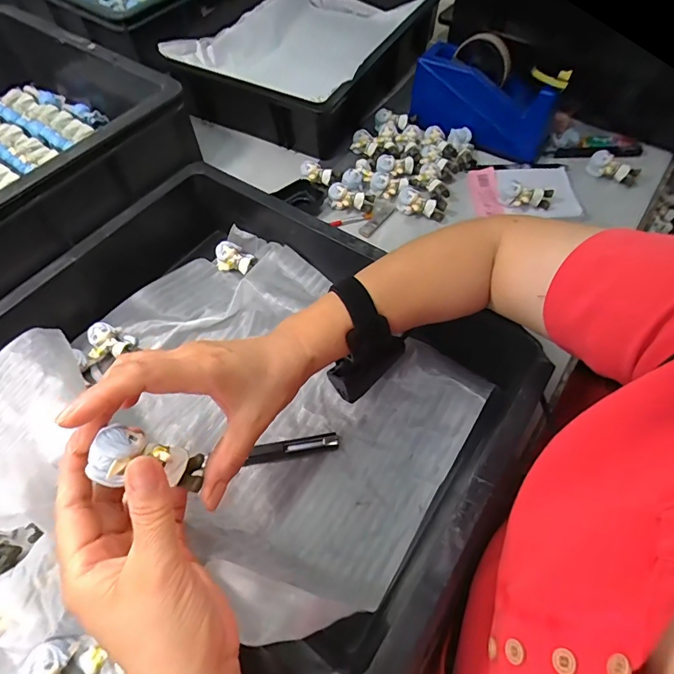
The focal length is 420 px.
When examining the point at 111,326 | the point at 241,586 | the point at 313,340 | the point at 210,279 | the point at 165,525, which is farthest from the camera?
the point at 210,279

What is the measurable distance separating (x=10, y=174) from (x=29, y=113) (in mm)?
138

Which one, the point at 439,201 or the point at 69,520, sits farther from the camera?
the point at 439,201

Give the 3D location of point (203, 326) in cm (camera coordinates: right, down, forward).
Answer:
(-14.9, -1.1, 47.1)

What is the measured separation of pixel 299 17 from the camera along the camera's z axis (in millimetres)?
746

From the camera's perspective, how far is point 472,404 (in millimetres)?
379

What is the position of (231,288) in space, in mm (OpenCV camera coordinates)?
(-128, -58, 514)

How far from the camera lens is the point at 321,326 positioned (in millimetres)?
315

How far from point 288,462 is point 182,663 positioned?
21.9cm

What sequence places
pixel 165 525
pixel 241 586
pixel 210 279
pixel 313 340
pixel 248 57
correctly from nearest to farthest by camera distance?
pixel 165 525
pixel 241 586
pixel 313 340
pixel 210 279
pixel 248 57

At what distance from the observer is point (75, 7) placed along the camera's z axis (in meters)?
0.644

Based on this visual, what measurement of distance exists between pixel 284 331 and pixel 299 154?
0.427m

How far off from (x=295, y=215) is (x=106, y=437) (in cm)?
31.1

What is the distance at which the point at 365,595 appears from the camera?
1.045 feet

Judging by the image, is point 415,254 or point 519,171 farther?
point 519,171

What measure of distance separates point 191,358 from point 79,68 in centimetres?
61.5

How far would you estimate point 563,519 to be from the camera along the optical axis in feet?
0.786

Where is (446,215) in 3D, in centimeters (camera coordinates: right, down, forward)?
(14.5, -16.1, 56.3)

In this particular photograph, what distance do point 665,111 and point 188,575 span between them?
78.6cm

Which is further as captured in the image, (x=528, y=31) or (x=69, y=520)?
(x=528, y=31)

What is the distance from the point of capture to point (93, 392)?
218mm

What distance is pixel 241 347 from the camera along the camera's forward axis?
282 mm

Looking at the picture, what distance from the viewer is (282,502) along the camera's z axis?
0.381 meters
